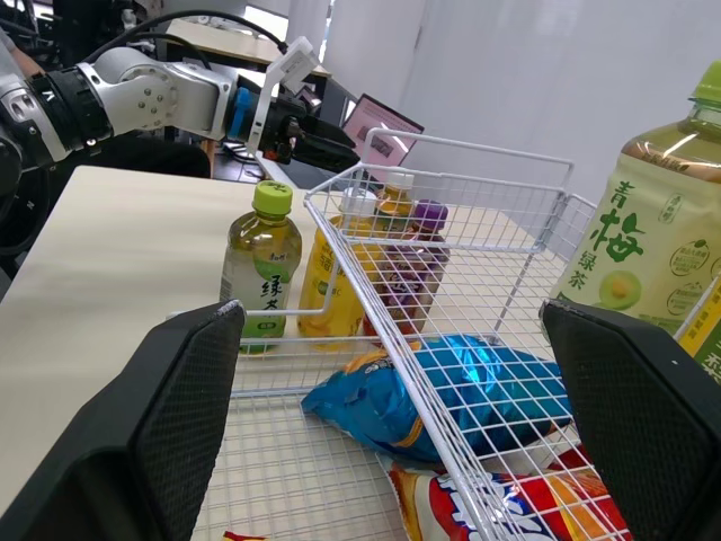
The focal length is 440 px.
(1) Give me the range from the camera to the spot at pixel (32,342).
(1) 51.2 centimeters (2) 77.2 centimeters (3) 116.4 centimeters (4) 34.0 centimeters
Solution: (4) 34.0 centimeters
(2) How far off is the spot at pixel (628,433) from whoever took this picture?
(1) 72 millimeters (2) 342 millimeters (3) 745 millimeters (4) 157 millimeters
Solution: (1) 72 millimeters
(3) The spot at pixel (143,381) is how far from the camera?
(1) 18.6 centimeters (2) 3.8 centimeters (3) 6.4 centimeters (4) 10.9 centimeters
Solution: (3) 6.4 centimeters
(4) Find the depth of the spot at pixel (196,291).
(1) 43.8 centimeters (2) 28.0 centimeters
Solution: (1) 43.8 centimeters
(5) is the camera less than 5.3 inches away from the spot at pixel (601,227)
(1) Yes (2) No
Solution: (2) No
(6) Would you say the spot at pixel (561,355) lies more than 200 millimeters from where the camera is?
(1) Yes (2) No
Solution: (2) No
